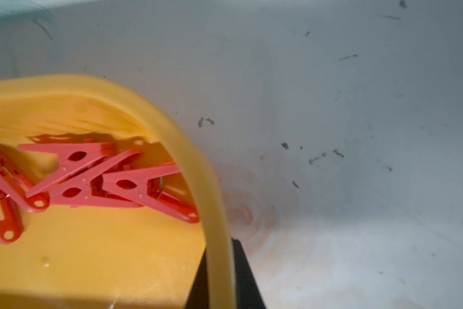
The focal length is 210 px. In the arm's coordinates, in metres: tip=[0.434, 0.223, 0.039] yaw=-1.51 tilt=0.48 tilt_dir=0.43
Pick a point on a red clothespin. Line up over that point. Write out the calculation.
Red clothespin: at (132, 183)
Where the gripper would land: (228, 222)
Error right in the image ~ -0.051 m
Error up in the image ~ 0.022 m
Image right, in the arm's axes = (cos(yaw), sin(yaw)) = (cos(-1.51), sin(-1.51)) = (0.061, -0.998)
Image up, in the arm's axes = (-sin(yaw), cos(yaw)) = (0.998, 0.061)
Move = error right * image right + error up * image up = -0.051 * (0.061, -0.998) + 0.022 * (0.998, 0.061) = (0.019, 0.052) m
Target = tip + move = (0.434, 0.223) + (0.019, 0.052) = (0.453, 0.275) m
Distance to move = sqrt(0.019**2 + 0.052**2) = 0.055 m
Already lined up (within 0.02 m)? 0.055 >= 0.02, so no
